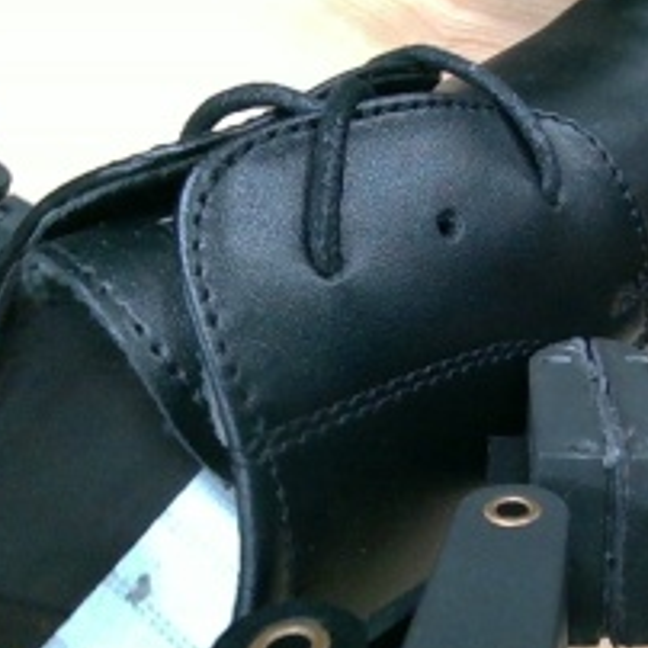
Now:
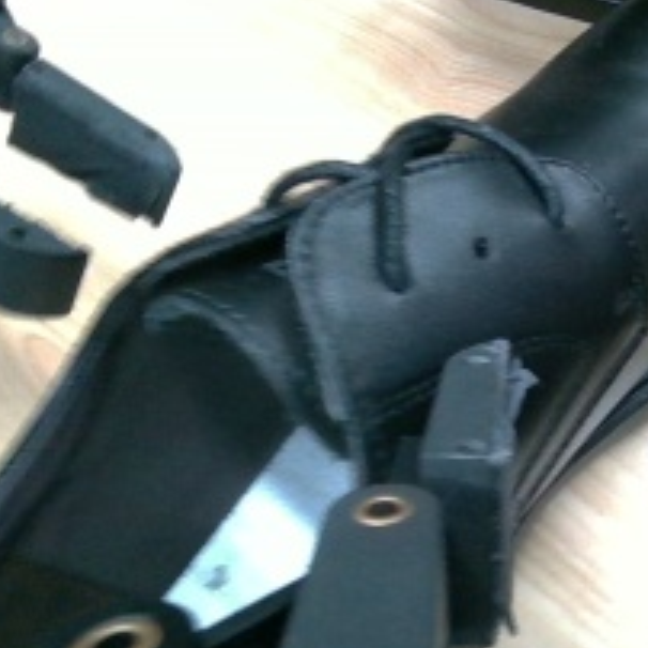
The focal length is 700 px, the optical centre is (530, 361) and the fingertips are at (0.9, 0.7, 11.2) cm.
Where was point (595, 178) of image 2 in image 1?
[602, 142]
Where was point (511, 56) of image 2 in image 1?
[514, 12]
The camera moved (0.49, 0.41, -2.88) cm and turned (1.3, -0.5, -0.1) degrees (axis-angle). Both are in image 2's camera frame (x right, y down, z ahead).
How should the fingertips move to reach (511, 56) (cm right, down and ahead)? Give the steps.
In image 1: (514, 12)
Lens distortion: small
Corrected for the turn = (514, 12) rotated by (-1.3, 0.5, 0.1) degrees = (521, 32)
Shift in y = 32 - 56 = -24 px
Pixels from centre = 32 - 361 = -329 px
Depth = (focal length * move down - pixels from centre * move ahead) / shift = (700 * 0.41 - (-329) * (-2.88)) / (-24) = (287 - 947.52) / (-24) = -660.52 / (-24) = 27.5 cm
Right of the camera = (x - centre x) * depth / focal length = (511 - 530) * 27.5 / 700 = -0.7 cm
Down from the camera = (y - centre y) * depth / focal length = (56 - 361) * 27.5 / 700 = -12.0 cm
Offset = (right, down, depth) - fingertips = (-0.7, -12.0, 27.5) - (0.9, 0.7, 11.2) = (-1.6, -12.7, 16.3) cm
If I closed now, would that point be between the fingertips? no
